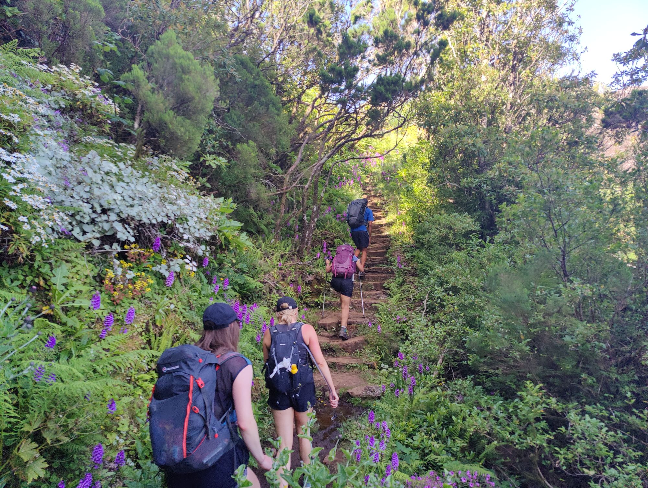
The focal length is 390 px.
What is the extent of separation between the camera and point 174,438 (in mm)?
1963

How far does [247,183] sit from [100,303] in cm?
434

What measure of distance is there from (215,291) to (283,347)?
8.73ft

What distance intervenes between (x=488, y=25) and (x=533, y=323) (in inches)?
341

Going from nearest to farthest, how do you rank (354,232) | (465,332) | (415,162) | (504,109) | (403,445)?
(403,445) → (465,332) → (354,232) → (504,109) → (415,162)

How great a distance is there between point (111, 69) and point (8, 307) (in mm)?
4467

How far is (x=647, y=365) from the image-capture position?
361 centimetres

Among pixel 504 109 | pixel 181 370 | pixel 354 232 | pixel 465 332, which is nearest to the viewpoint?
pixel 181 370

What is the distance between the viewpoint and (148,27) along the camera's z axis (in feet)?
21.3

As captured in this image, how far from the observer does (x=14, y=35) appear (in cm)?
514

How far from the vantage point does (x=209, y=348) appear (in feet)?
8.31

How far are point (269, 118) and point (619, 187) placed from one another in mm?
6055

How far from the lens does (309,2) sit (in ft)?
29.4

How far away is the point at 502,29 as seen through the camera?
31.6 ft

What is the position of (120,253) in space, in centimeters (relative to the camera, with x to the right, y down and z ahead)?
(-249, 11, 471)

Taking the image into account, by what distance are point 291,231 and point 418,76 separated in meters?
4.64

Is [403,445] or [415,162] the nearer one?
[403,445]

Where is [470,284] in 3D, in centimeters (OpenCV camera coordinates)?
(248, 68, 653)

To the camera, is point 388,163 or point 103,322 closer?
point 103,322

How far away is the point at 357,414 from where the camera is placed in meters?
4.97

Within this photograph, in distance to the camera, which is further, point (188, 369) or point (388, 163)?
point (388, 163)

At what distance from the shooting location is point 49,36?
17.4ft

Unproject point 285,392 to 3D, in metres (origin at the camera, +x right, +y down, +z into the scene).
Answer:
(-0.31, 1.22, 3.18)
